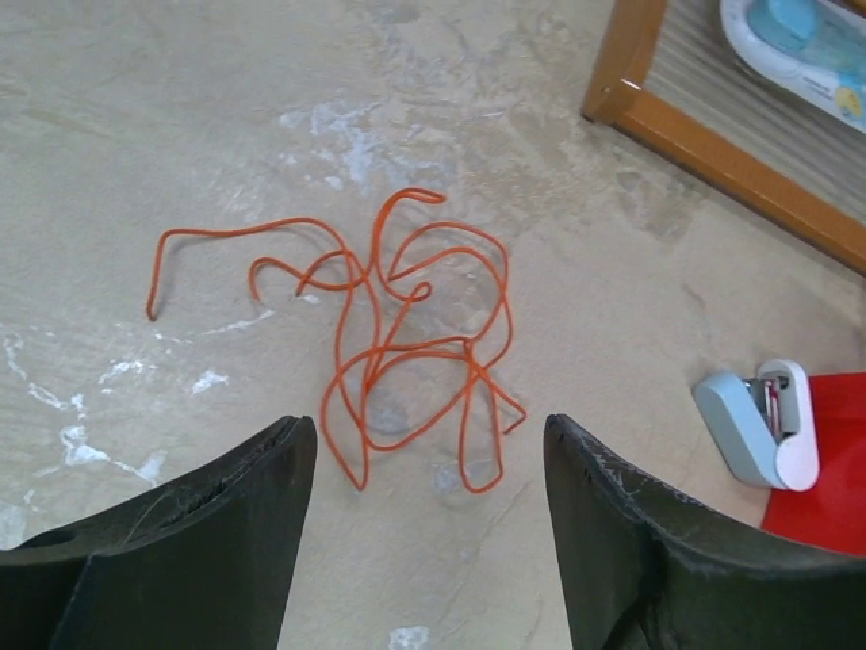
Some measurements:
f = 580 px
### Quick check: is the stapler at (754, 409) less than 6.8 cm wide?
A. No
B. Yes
B

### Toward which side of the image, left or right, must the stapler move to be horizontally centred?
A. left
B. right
A

